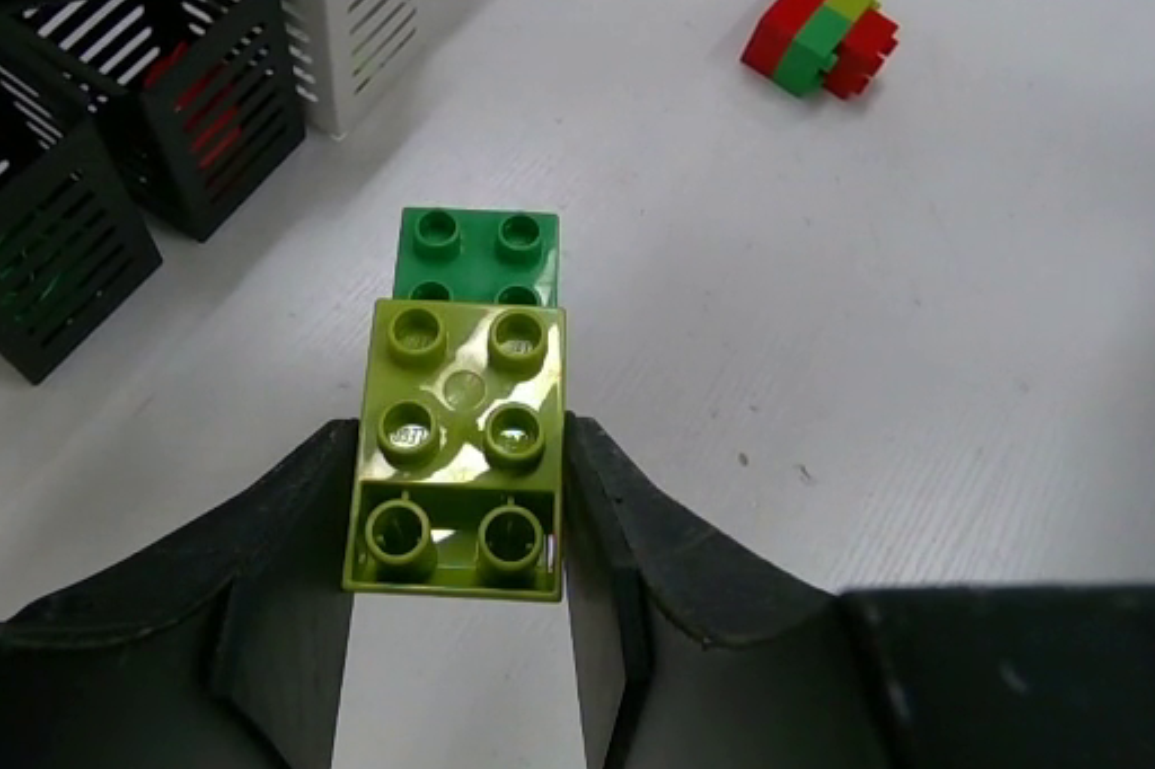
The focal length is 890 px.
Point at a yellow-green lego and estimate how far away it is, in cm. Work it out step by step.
Position in the image: (463, 418)
Endpoints: (451, 597), (466, 304)
Size in pixels = sqrt((466 - 451)**2 + (597 - 304)**2) = 293 px
Real size ~ 4.5 cm
Depth = focal length * real size / size in pixels = 890 * 4.5 / 293 = 13.7 cm
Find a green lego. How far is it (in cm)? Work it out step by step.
Position in the image: (477, 246)
Endpoints: (397, 252), (559, 259)
Size in pixels = sqrt((559 - 397)**2 + (259 - 252)**2) = 162 px
Real size ~ 2.8 cm
Depth = focal length * real size / size in pixels = 890 * 2.8 / 162 = 15.4 cm
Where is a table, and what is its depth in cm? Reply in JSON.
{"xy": [892, 373], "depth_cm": 40.4}
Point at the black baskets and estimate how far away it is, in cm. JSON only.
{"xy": [14, 226], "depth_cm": 30.0}
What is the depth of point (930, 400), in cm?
40.0
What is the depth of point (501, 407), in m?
0.13
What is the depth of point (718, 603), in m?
0.07
